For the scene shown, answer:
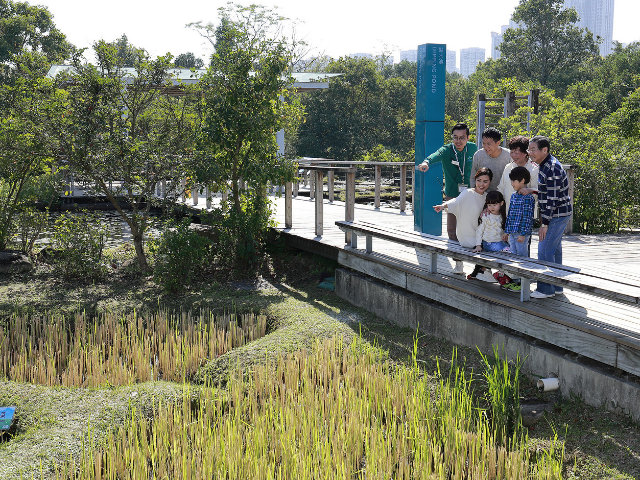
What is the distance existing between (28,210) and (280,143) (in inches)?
512

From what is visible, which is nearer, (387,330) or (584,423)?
(584,423)

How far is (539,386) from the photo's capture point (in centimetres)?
457

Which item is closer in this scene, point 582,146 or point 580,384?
point 580,384

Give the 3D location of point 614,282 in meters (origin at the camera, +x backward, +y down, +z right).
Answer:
(-4.37, 0.29, 2.02)

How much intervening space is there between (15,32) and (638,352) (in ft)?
112

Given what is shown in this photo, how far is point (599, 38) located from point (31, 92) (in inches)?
1857

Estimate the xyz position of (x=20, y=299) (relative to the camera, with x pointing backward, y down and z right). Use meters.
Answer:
(-7.95, 0.75, -3.77)

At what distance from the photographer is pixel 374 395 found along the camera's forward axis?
4740 mm

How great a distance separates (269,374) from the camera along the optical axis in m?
5.19

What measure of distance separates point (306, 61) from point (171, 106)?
32.1 meters

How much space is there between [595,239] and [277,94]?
4.92 metres

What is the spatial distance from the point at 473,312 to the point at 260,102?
4.70 m

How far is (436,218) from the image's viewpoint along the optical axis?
322 inches

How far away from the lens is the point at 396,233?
6.68 m

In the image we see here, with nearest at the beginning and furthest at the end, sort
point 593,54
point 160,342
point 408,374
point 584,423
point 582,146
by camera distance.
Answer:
point 584,423 < point 408,374 < point 160,342 < point 582,146 < point 593,54

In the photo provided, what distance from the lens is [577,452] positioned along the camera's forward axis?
3.85 metres

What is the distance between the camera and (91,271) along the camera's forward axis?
8941 mm

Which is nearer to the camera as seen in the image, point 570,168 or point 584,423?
point 584,423

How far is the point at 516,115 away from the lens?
1390 cm

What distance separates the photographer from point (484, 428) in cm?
402

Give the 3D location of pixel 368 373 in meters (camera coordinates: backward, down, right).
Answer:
(-4.99, 1.05, 0.38)

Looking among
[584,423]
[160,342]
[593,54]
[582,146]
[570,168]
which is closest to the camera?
[584,423]
